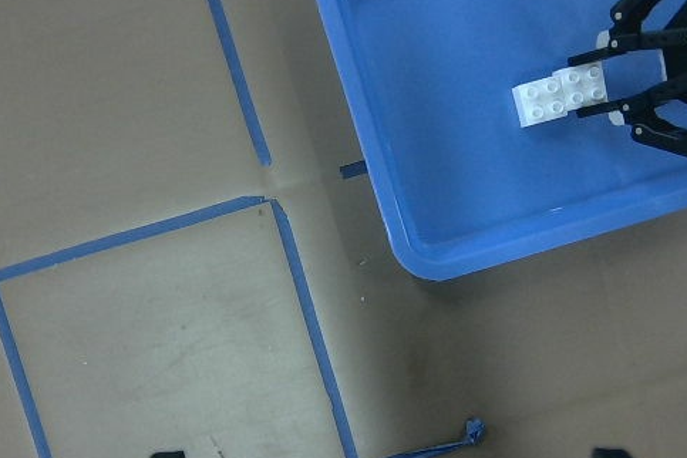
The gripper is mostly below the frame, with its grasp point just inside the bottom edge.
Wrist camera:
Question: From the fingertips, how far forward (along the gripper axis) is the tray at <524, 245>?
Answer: 34.8 cm more.

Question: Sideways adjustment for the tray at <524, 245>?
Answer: 12.8 cm right, more or less.

